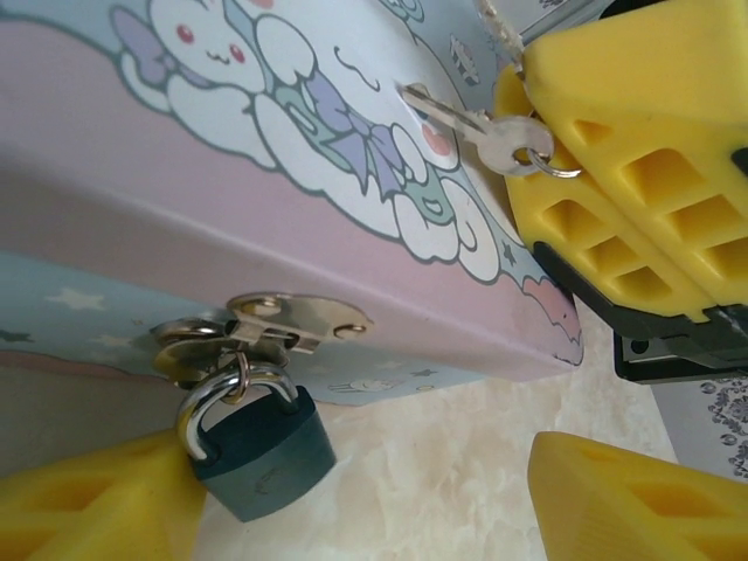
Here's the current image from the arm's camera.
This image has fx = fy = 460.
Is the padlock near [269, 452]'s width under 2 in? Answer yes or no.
yes
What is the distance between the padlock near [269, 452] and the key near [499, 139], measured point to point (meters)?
About 0.071 m.
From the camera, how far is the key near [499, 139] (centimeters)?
I'd say 8.7 cm.
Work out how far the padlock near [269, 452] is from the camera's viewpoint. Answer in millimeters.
79 mm.
